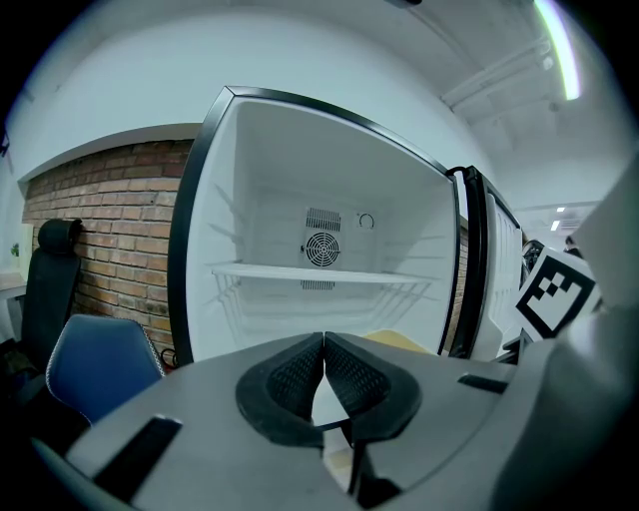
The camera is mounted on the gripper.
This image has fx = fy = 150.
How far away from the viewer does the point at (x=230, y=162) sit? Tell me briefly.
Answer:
0.146 metres or so.
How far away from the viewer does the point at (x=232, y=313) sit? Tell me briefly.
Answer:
0.227 metres or so.
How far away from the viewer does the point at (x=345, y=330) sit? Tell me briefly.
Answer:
0.394 metres or so.
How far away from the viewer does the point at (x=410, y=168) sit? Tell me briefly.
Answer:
0.216 metres or so.
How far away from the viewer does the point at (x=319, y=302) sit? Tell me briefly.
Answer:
0.374 metres or so.
